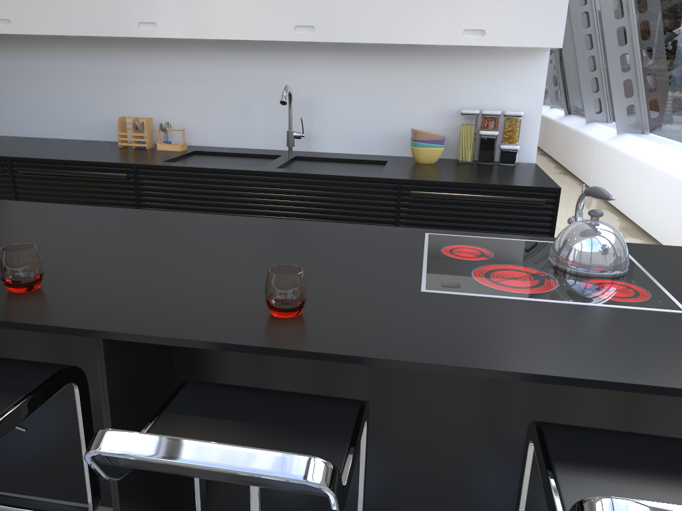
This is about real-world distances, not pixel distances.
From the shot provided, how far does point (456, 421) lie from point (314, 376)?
39 centimetres

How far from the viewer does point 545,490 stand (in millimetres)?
1014

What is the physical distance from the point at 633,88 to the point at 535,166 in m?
4.26

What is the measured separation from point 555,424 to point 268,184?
2238 millimetres

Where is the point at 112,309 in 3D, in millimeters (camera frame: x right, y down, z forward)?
(-516, 123, 1337)

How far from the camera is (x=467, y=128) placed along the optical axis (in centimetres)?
351

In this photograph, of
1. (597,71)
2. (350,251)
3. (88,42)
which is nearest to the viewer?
(350,251)

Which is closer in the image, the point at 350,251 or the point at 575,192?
the point at 350,251

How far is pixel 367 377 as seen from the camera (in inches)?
60.3

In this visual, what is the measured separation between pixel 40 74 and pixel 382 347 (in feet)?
12.4

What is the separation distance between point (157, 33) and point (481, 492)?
3.05m

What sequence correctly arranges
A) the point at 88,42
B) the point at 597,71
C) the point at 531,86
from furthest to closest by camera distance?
the point at 597,71
the point at 88,42
the point at 531,86

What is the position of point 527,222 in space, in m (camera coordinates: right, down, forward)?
(0.94, -0.17, 2.98)

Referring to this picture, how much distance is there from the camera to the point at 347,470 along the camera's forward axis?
39.5 inches

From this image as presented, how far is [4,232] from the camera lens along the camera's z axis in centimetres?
189

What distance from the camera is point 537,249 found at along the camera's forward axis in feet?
6.16

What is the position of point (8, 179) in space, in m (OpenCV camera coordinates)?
(-1.89, -0.43, 3.36)

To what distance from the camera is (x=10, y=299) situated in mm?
1377

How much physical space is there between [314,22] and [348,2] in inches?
8.5

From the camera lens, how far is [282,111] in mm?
3815

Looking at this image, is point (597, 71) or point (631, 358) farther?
point (597, 71)

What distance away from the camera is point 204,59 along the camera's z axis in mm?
3792

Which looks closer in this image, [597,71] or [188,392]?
[188,392]
